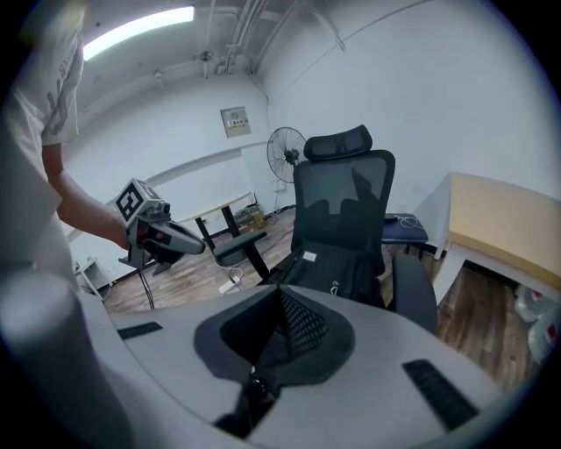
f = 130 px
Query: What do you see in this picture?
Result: A fisheye view of a white-walled room with a wood-look floor, showing a black mesh office chair, tables, a standing fan, and a person on the left holding a device with a black-and-white square marker.
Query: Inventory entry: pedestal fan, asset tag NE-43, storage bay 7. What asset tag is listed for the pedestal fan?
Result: NE-43
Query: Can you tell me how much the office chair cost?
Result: I can't tell what the chair cost from a photo.
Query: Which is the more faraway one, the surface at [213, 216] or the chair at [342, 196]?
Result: the surface at [213, 216]
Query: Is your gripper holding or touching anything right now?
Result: No, I don't see anything held in my gripper.
